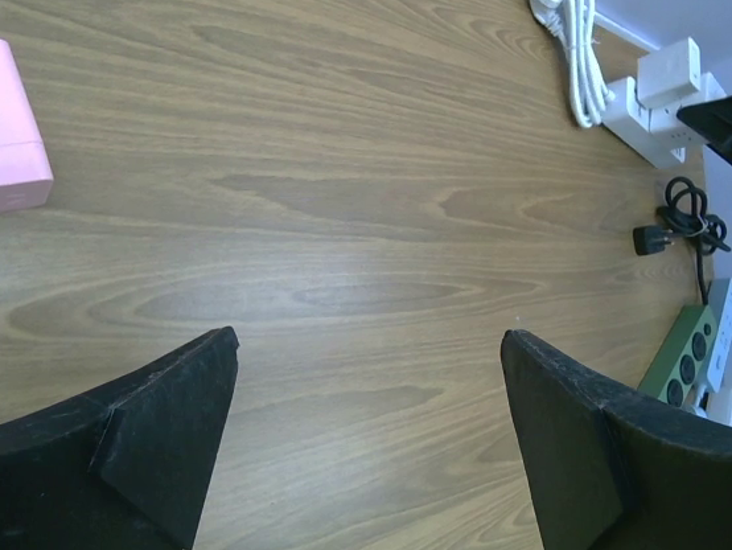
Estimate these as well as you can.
Prompt: Hey, which is nearer the camera, the surface at column 190, row 254 or the surface at column 118, row 381?
Response: The surface at column 118, row 381.

Prompt: Determine whether the surface at column 523, row 373 or the surface at column 175, row 242 is closer to the camera.
Response: The surface at column 523, row 373.

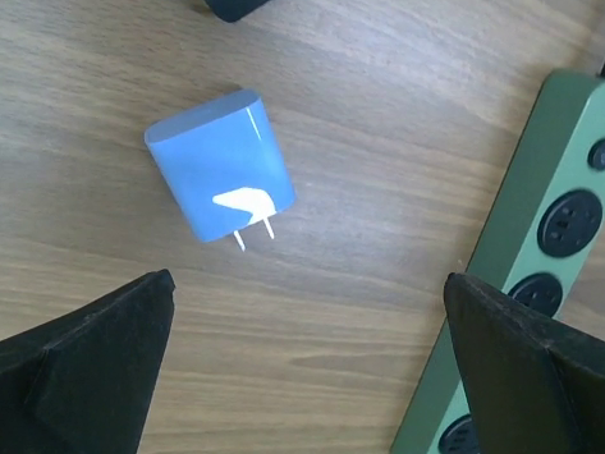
Prompt: Hey, which is nearer the camera, the surface at column 546, row 284 or the surface at column 434, row 370?
Response: The surface at column 546, row 284.

Prompt: Determine whether the surface at column 367, row 42 or the surface at column 270, row 289 is closer to the camera.
Response: The surface at column 367, row 42.

